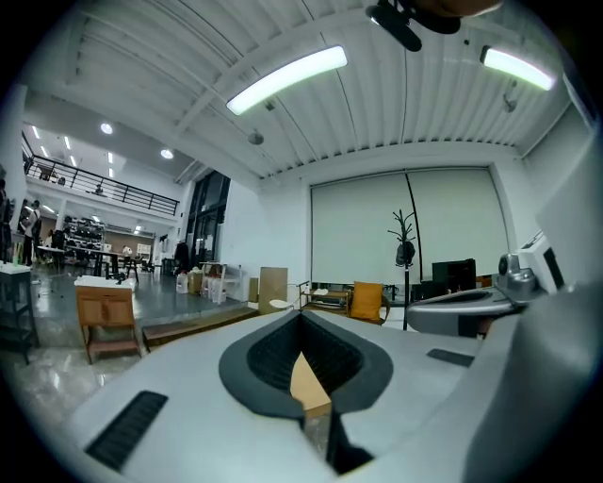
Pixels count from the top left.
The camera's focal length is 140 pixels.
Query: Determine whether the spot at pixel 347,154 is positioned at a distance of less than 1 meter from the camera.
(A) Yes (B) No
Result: B
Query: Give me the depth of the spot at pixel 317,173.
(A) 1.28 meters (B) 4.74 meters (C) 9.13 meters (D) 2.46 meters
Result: D
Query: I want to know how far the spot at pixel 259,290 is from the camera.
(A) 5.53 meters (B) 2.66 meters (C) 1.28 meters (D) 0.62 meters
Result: B
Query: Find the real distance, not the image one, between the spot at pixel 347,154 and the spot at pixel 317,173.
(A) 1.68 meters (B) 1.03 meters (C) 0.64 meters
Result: C
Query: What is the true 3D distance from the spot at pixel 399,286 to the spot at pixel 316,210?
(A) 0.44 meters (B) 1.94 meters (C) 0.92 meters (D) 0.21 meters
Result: B
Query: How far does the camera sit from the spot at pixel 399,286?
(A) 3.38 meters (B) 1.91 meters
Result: B
